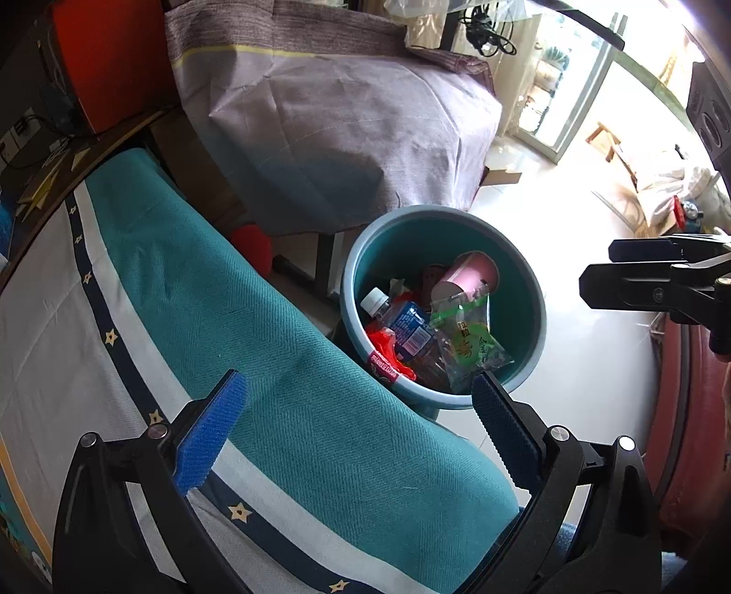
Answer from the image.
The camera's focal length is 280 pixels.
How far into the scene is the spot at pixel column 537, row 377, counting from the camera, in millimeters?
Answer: Around 676 mm.
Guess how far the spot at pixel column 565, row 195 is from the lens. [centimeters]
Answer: Around 107.9 cm.
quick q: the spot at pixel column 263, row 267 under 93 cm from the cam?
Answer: Yes.
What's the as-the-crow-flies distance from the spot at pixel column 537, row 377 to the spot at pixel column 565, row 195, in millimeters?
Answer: Around 1014 mm.
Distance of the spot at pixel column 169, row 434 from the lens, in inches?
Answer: Around 2.5 in.
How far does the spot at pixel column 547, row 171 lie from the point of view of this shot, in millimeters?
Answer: Around 1150 mm.
